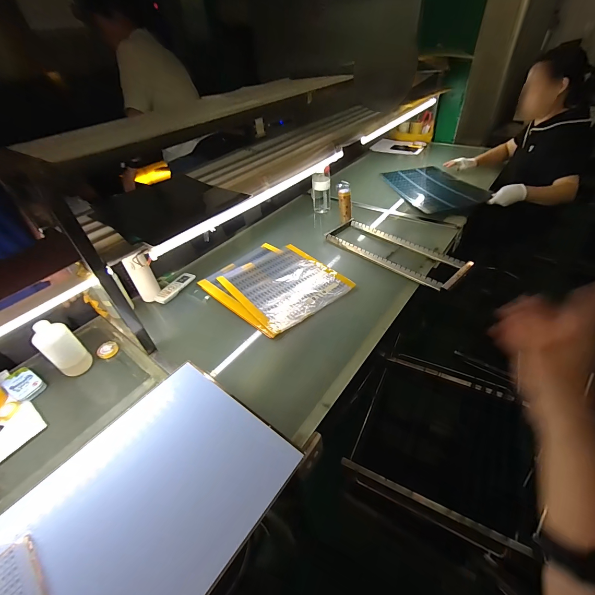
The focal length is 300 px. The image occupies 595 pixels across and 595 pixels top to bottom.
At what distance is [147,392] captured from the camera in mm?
786

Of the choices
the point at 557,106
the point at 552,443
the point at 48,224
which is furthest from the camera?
the point at 557,106

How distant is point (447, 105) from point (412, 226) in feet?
4.627

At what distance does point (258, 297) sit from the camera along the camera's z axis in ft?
3.359

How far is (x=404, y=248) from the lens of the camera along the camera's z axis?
116.6cm

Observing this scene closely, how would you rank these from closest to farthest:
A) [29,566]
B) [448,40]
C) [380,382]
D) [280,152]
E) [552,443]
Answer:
[552,443]
[29,566]
[380,382]
[280,152]
[448,40]

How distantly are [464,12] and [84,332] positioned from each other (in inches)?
111.43

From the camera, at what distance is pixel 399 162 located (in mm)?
2303

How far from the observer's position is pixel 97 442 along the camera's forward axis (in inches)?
28.08

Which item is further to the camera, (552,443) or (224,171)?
(224,171)

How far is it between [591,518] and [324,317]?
2.290 feet

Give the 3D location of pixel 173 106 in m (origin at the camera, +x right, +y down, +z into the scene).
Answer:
(-0.659, -1.014, 1.597)

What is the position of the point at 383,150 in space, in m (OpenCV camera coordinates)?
(0.651, -1.111, 2.265)

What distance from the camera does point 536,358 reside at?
11.91 inches

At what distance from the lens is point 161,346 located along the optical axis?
1104mm

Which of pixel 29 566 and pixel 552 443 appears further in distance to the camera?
pixel 29 566

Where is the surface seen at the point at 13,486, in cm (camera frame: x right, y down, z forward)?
(-63.2, 42.0, 67.0)

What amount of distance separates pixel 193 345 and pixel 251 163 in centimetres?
72.4

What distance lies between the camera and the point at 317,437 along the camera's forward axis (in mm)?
688

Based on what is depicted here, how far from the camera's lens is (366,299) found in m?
0.962

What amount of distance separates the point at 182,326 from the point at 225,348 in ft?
0.662

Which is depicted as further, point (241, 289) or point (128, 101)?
point (128, 101)

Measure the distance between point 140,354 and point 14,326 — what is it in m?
0.299
